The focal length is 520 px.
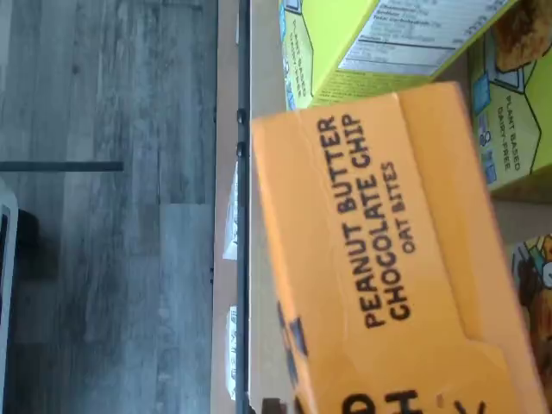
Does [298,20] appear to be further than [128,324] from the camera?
No

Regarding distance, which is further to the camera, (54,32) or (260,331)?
(54,32)

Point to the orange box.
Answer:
[379,259]

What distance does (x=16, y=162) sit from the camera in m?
0.958

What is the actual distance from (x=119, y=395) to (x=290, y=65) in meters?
0.785

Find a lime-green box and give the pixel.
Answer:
(387, 43)

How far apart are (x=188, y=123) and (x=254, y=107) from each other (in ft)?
2.526

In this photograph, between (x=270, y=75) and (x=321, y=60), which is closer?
(x=321, y=60)

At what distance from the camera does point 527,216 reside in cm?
29.0

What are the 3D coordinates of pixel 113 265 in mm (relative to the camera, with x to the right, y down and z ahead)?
(-305, 87, 935)

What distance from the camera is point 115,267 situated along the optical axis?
93.5cm

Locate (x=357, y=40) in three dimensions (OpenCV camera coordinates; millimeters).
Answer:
(27, -63, 187)

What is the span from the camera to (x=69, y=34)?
1029 mm

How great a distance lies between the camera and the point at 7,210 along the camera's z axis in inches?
26.06

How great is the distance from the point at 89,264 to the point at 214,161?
0.295m

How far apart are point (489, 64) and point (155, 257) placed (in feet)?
2.524

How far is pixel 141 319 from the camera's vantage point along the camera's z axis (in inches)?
36.19

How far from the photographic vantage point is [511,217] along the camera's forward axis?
289 millimetres

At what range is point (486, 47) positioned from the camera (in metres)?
0.280
